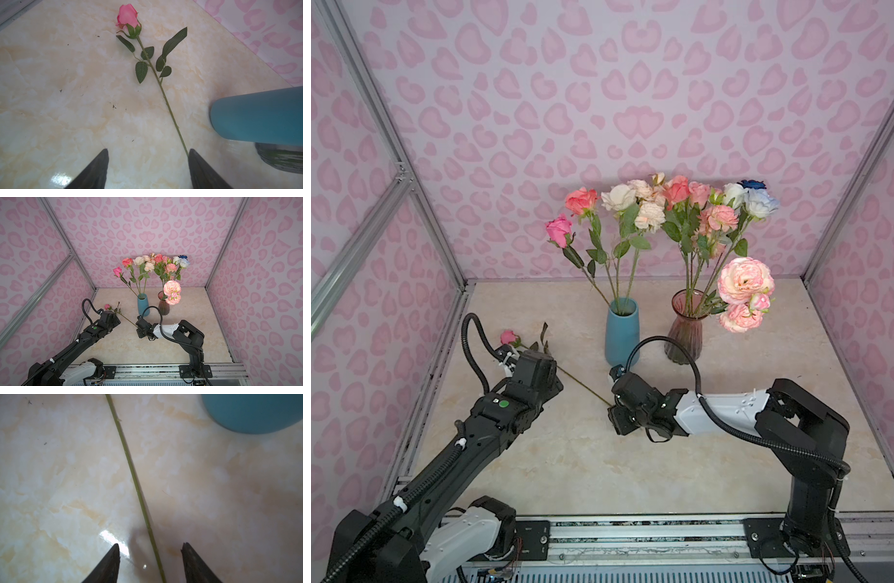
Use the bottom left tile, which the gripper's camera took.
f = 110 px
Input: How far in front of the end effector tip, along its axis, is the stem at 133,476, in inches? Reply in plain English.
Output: Measured along the approach axis, the fingertips are short of the stem at 133,476 by 2.0in.
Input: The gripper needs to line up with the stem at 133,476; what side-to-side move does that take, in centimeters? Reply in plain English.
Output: Seen from the wrist camera, the stem at 133,476 is offset from the fingertips by 1.7cm left.
